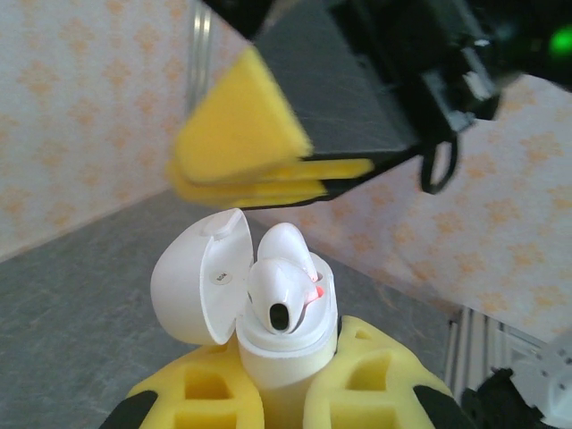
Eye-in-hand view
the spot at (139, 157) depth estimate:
30.8 inches.
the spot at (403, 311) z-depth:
26.8 inches.
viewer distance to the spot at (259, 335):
2.6 inches.
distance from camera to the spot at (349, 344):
3.0 inches.
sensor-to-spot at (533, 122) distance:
22.1 inches.
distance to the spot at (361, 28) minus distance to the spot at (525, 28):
-2.1 inches.
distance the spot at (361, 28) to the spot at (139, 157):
29.5 inches.
